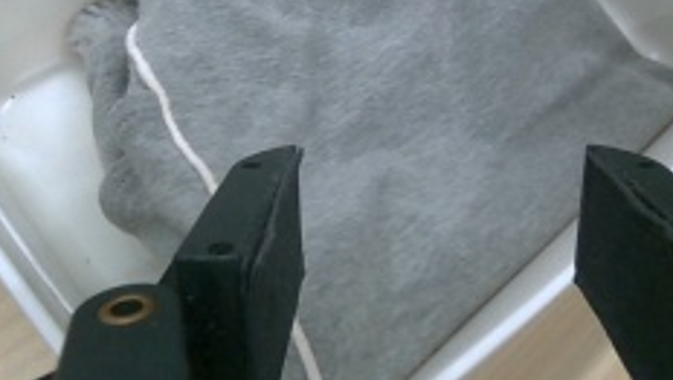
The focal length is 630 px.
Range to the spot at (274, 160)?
9.9 cm or so.

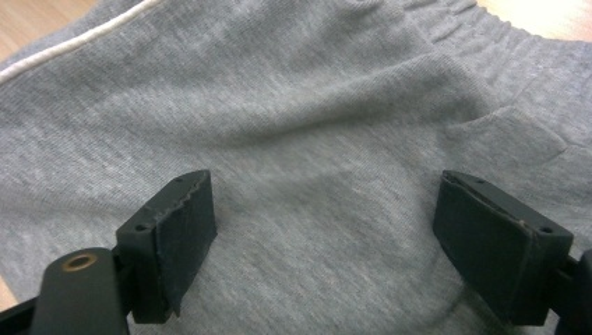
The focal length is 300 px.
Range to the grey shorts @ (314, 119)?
10.8 cm or so.

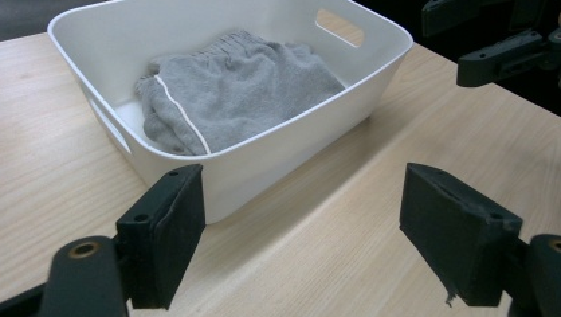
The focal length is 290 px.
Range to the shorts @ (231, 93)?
28.4 cm or so.

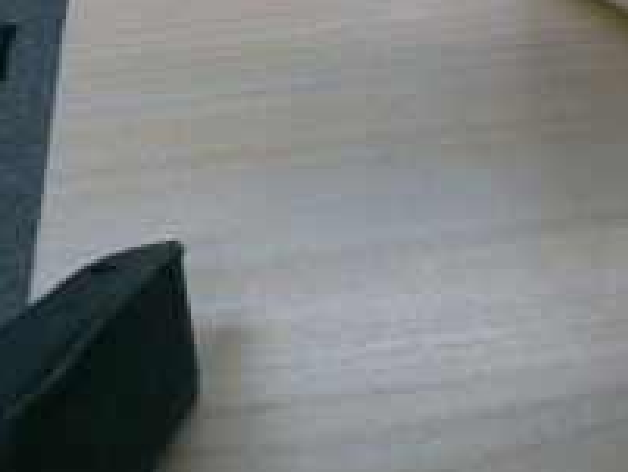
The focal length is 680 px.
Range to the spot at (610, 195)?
10.5 cm or so.

